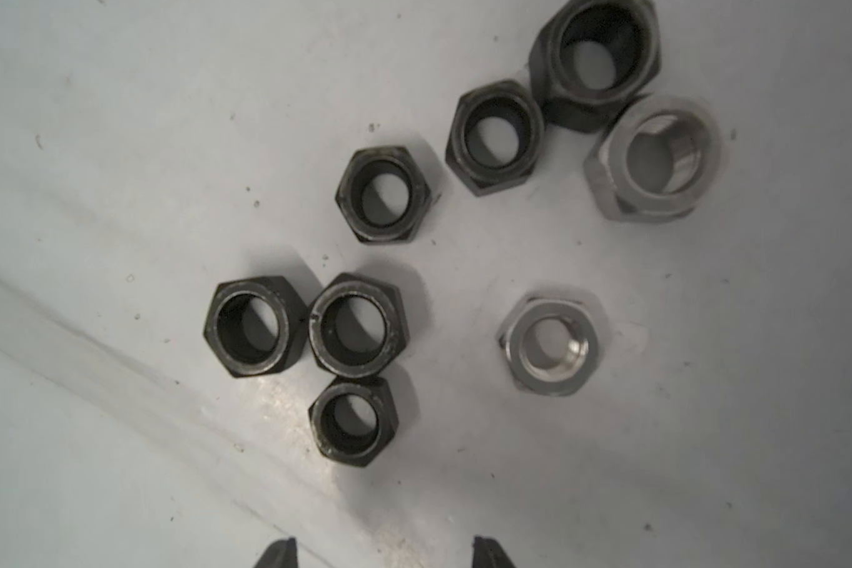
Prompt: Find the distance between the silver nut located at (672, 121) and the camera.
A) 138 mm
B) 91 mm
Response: B)

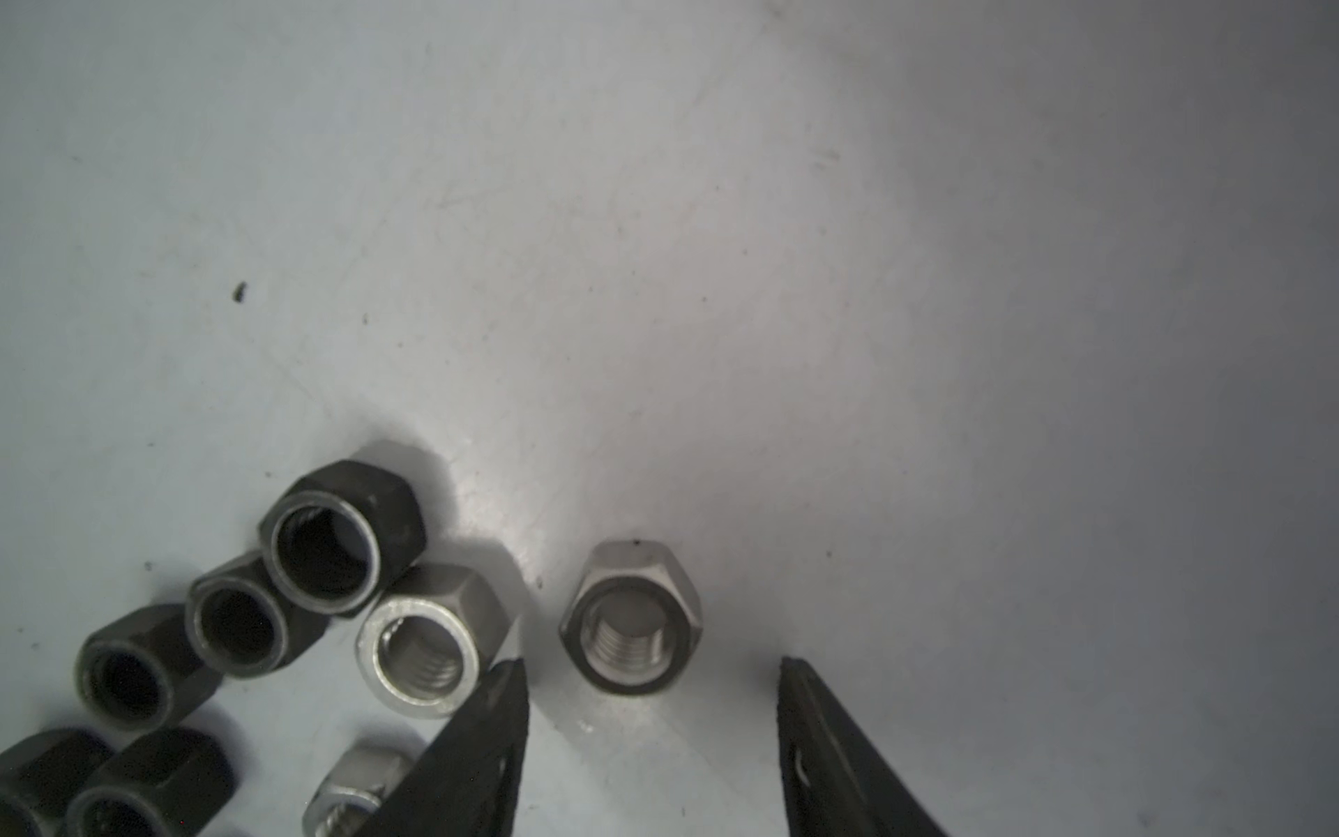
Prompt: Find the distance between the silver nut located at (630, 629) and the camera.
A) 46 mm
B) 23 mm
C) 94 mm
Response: C)

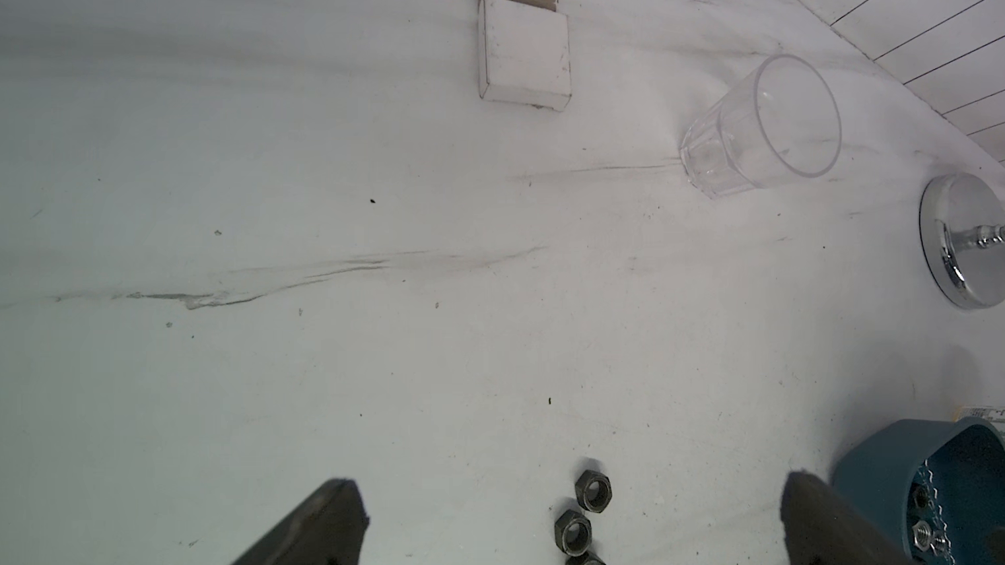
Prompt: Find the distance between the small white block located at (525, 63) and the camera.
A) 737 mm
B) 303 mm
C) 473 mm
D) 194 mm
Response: B)

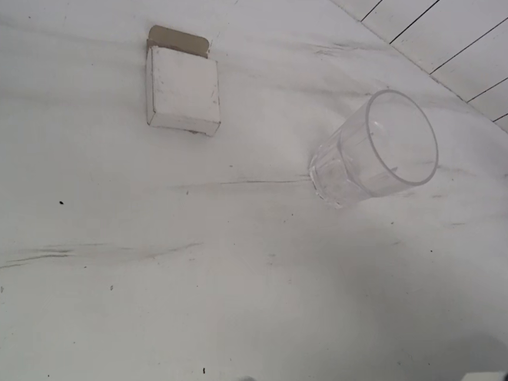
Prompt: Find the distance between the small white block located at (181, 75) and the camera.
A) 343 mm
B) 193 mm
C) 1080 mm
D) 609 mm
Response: A)

